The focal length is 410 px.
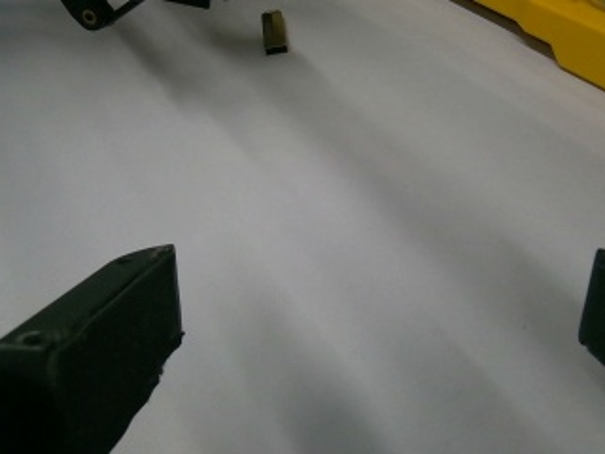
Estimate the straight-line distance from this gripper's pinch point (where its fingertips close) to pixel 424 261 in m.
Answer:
0.045

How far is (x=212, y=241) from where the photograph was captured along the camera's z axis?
165 millimetres

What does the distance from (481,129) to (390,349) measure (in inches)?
4.25

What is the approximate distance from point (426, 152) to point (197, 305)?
11.2 centimetres

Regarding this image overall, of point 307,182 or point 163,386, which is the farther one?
point 307,182

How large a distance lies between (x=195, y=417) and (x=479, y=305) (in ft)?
0.323

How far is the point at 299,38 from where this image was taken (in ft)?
0.760

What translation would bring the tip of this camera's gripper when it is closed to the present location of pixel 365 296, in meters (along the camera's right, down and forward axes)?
(0.004, 0.018, 0.032)

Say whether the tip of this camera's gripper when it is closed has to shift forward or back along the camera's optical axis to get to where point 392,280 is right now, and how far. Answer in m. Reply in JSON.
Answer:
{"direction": "forward", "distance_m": 0.034}

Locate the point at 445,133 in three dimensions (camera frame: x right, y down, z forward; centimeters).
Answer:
(6.4, -4.2, 17.9)

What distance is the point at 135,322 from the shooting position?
0.231ft

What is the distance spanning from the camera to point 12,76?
0.809 ft

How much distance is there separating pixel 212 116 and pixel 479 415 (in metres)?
0.171

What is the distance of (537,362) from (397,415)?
0.155 ft

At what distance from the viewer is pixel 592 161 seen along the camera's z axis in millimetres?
160

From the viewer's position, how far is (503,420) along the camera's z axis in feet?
0.380

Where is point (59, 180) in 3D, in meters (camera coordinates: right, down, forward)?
(-0.110, -0.021, 0.196)

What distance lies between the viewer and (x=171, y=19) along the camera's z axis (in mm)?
260

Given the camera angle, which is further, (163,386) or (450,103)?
(450,103)

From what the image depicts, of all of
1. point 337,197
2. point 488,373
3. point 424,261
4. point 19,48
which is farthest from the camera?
point 19,48

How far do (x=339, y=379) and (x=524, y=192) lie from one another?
10.3 cm

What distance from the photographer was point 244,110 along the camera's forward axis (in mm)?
205

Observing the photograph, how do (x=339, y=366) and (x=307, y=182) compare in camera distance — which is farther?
(x=307, y=182)

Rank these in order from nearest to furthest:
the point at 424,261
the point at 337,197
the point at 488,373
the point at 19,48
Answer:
the point at 488,373, the point at 424,261, the point at 337,197, the point at 19,48

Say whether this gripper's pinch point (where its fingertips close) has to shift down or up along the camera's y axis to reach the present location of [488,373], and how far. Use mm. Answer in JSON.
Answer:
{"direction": "down", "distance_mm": 39}

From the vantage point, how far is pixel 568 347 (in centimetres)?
12.3

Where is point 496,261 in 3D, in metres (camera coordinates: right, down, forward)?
(0.070, 0.013, 0.143)
